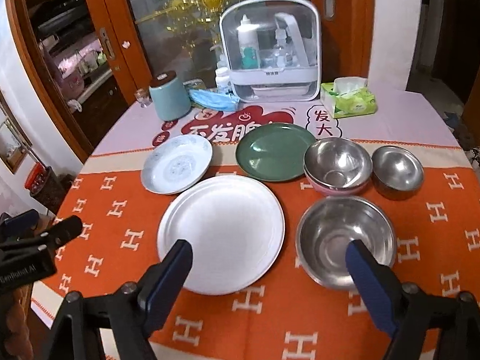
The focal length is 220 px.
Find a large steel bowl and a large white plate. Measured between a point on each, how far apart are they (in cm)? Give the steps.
Large steel bowl: pixel (335, 162), depth ≈ 39.6 cm
Large white plate: pixel (231, 218), depth ≈ 38.9 cm
Difference across the image ≈ 21.6 cm
Depth difference = 39.6 - 38.9 = 0.7 cm
Distance = √(difference across the image² + depth difference²) = √(21.6² + 0.7²) = 21.6 cm
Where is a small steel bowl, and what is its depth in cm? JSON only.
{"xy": [333, 222], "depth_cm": 34.3}
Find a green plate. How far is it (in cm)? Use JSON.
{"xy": [271, 153], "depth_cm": 48.0}
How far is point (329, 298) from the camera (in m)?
0.29
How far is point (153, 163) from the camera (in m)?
0.48
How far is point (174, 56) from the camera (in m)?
0.67
